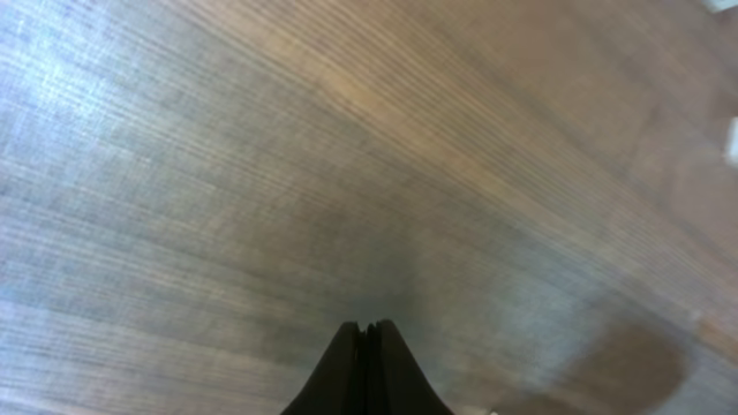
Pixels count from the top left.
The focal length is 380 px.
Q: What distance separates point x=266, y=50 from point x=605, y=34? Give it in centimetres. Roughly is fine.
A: about 17 cm
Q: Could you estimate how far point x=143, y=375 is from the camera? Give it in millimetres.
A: about 117 mm
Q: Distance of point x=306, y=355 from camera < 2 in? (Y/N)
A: N
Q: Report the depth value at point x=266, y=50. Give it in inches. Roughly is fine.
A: about 5 in
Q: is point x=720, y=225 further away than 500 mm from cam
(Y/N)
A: N
